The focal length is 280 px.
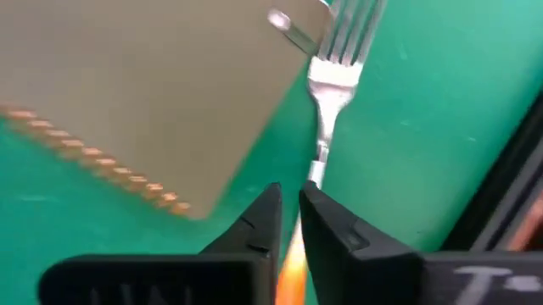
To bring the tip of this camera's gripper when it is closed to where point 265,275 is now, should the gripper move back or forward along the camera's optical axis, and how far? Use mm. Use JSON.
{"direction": "back", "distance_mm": 63}

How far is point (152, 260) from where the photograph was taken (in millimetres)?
35

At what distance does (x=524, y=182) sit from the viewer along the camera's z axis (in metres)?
0.141

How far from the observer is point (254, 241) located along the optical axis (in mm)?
62

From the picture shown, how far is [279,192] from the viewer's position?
3.64 inches

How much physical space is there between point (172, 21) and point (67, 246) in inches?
4.52

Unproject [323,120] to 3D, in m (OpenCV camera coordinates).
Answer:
(0.025, -0.014, 0.128)

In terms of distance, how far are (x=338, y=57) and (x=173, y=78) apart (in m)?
0.074

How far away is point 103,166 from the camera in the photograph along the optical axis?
118mm

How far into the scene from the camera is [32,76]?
113 millimetres

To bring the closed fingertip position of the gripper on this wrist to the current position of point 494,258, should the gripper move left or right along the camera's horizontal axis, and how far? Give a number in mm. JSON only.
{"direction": "right", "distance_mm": 19}

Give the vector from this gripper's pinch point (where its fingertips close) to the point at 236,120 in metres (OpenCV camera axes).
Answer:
(-0.025, -0.032, 0.011)

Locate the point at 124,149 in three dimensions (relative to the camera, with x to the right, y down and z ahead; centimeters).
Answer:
(-6.2, -0.1, 11.8)

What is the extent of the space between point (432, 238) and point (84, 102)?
178 mm

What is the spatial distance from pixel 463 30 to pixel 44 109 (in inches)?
7.79

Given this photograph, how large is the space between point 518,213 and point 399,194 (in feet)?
0.205

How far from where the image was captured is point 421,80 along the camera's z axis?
136 millimetres

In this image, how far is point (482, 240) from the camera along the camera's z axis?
14.1 centimetres

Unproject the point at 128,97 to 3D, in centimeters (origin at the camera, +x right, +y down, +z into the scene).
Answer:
(-6.0, -2.3, 11.6)

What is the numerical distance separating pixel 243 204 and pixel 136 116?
0.200 ft

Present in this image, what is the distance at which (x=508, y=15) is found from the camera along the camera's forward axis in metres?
0.139

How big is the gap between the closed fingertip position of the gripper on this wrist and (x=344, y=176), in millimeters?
38
